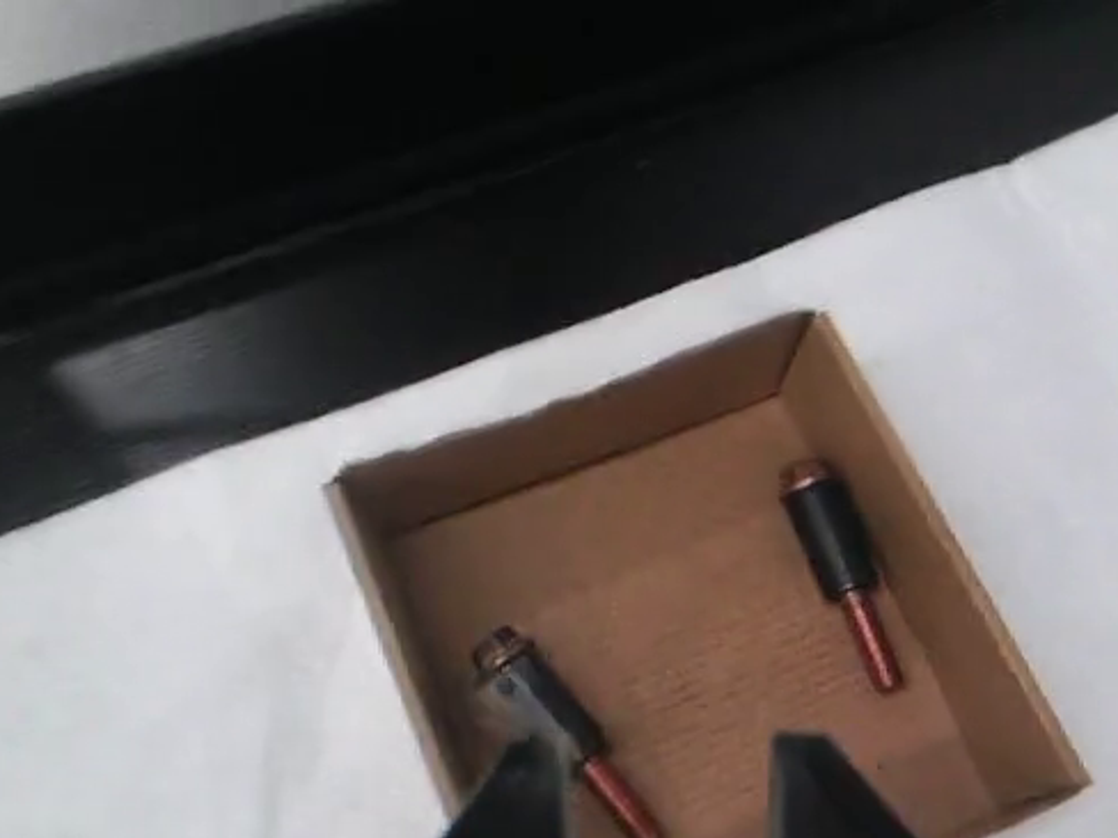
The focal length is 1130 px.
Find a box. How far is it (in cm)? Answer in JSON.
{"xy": [608, 520], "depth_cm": 34.4}
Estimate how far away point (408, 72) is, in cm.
38.2
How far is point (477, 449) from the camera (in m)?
0.310
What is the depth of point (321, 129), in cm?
37.6
